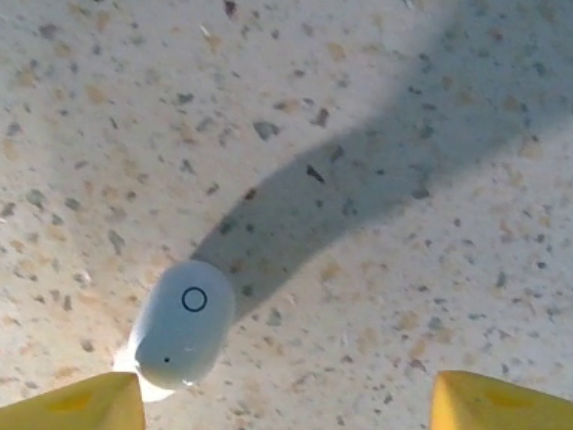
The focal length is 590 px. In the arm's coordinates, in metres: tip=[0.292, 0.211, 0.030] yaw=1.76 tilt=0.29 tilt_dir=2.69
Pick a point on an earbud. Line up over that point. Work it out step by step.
Earbud: pixel (178, 335)
Where the gripper would land: (268, 342)
Error right in the image ≈ -0.016 m
Error up in the image ≈ 0.010 m
Image right, in the arm's axes = (cos(yaw), sin(yaw)) = (cos(1.76), sin(1.76)) = (-0.188, 0.982)
Image up, in the arm's axes = (-sin(yaw), cos(yaw)) = (-0.982, -0.188)
Move = error right · image right + error up · image up = -0.016 · (-0.188, 0.982) + 0.010 · (-0.982, -0.188) = (-0.007, -0.018) m
New position = tip + move = (0.292, 0.211) + (-0.007, -0.018) = (0.285, 0.193) m
Distance to move = √((-0.007)² + (-0.018)²) = 0.019 m
Already lined up (within 0.02 m)? 0.019 < 0.02, so yes
